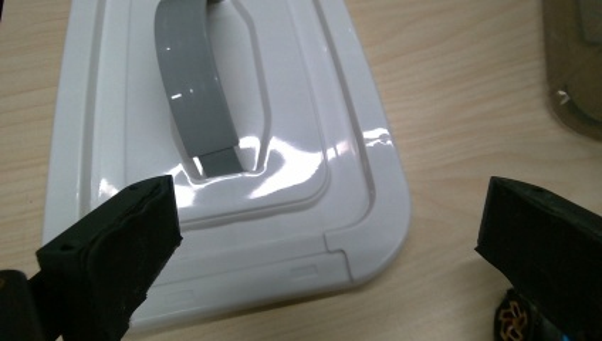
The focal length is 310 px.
Query: How far from the camera would you say the white lid at x=213, y=142 is?
Result: The white lid at x=213, y=142 sits 13.9 cm from the camera.
Query: Point to a grey handle.
Result: x=198, y=91
